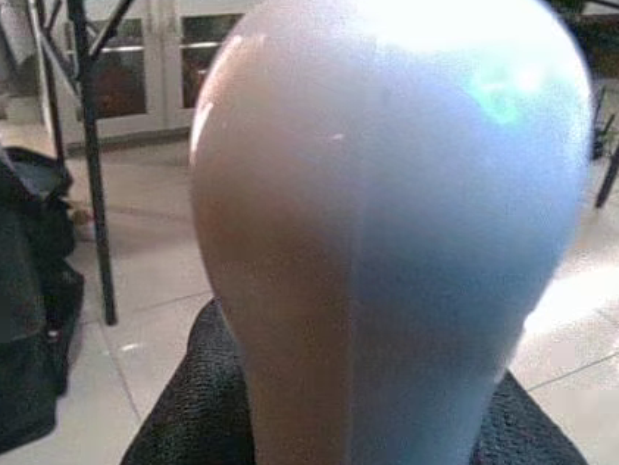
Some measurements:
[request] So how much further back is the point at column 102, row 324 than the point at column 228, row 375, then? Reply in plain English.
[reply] The depth of the point at column 102, row 324 minus the depth of the point at column 228, row 375 comes out to 1076mm.
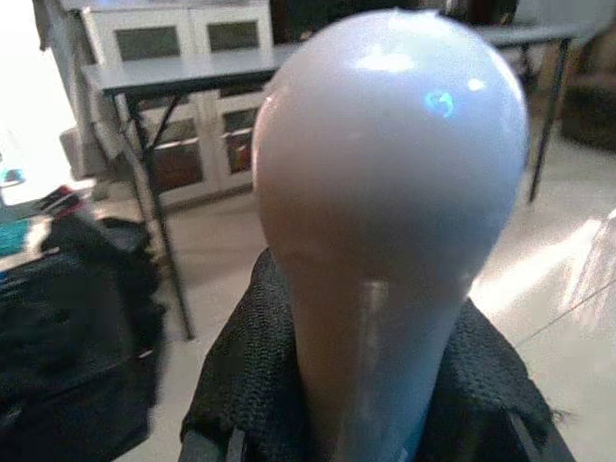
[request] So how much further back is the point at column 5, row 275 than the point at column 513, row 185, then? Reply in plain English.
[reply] The depth of the point at column 5, row 275 minus the depth of the point at column 513, row 185 comes out to 865mm.
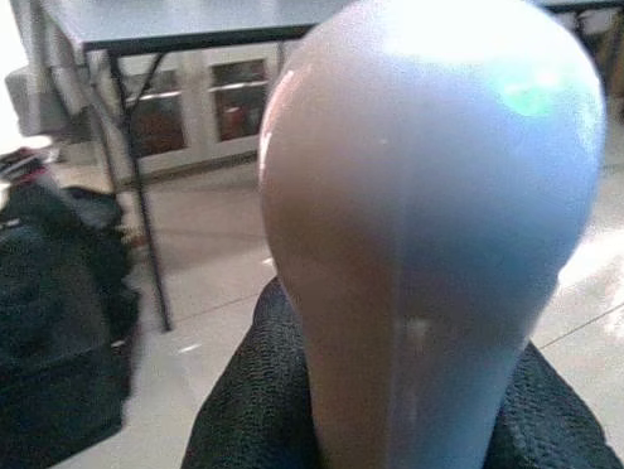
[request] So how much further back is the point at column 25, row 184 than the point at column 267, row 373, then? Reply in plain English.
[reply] The depth of the point at column 25, row 184 minus the depth of the point at column 267, row 373 comes out to 1095mm.
